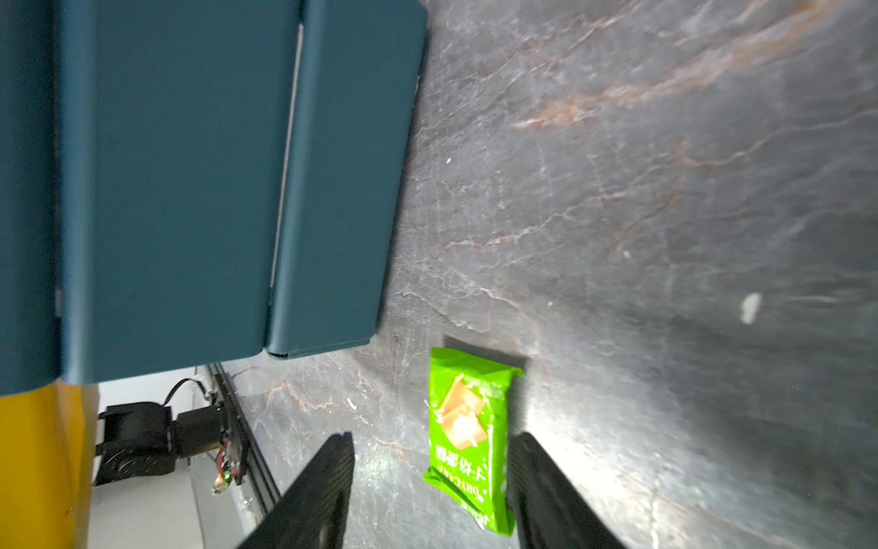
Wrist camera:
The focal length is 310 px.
* **side offset from the fingertips to the green cookie packet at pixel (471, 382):** Right by 1.9 centimeters.
* **axial distance tip to the green cookie packet:** 4.9 centimeters.
